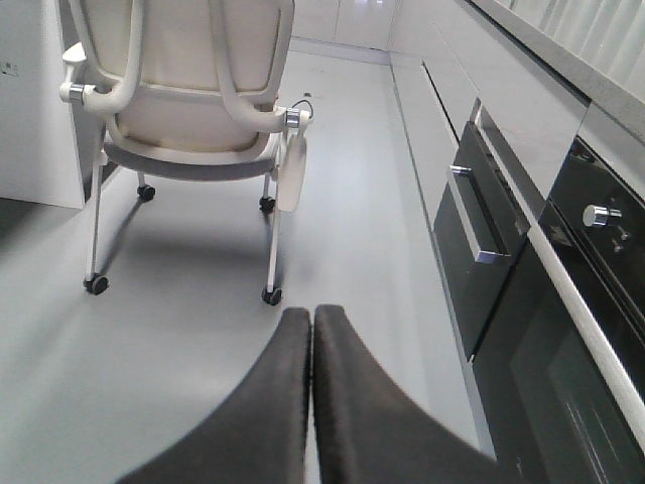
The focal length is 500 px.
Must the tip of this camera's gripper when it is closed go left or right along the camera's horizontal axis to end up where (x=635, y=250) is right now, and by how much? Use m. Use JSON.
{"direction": "right", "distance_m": 0.411}

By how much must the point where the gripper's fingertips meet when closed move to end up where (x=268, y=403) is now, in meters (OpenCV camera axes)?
(-0.007, -0.002, -0.044)

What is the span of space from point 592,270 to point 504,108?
57.4 cm

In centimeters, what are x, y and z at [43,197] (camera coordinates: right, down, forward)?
(-91.1, -7.9, 170.9)

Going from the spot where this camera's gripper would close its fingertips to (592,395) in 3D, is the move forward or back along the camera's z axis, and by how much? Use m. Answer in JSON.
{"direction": "forward", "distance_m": 0.575}

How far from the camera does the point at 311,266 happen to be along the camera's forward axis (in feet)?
5.272

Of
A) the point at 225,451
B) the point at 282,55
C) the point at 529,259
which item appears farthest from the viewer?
the point at 282,55

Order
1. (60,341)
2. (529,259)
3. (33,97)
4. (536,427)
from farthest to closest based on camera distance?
(33,97)
(60,341)
(529,259)
(536,427)

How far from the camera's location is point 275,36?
3.342 feet

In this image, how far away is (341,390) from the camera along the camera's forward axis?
0.267 feet

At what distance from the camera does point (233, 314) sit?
4.547 feet

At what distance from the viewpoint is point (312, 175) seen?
2131 millimetres

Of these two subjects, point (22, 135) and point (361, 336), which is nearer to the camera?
point (361, 336)

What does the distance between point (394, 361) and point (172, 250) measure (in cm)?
76.6

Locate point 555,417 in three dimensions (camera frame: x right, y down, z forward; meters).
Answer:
(0.385, 0.311, 0.790)

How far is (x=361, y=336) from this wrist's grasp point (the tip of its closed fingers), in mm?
1301

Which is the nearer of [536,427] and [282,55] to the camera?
[536,427]

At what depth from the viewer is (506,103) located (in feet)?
3.846

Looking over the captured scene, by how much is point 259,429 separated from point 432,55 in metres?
2.257

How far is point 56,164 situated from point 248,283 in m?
0.751

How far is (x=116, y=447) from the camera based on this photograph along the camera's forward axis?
1.031 m

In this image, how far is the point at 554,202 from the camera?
2.847 feet

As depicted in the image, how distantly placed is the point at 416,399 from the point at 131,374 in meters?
0.688

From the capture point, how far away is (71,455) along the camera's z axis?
100.4cm

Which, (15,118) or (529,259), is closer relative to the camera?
(529,259)

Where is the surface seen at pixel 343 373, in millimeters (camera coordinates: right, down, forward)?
(6, 27, 86)

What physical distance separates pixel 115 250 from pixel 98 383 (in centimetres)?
50.7
